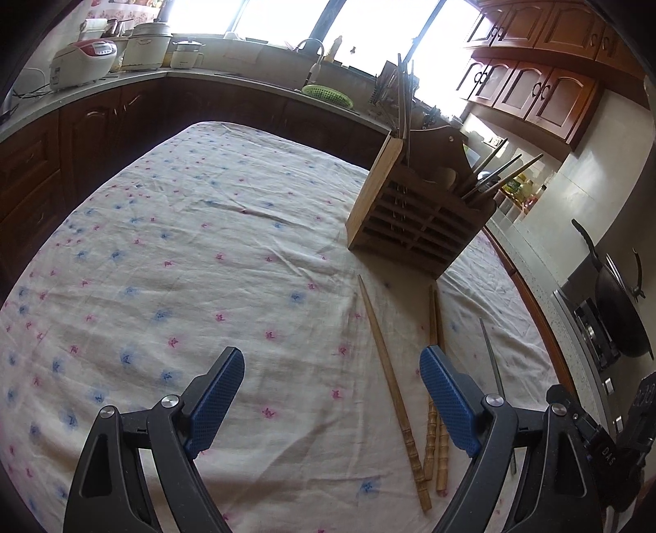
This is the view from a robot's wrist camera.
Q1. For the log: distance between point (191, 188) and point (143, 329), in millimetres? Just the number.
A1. 203

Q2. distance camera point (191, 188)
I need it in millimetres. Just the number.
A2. 272

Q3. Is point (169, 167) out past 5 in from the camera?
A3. Yep

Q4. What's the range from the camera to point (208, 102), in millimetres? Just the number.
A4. 985

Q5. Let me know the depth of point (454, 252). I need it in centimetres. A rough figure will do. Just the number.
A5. 32

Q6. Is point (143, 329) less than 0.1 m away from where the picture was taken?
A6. Nope

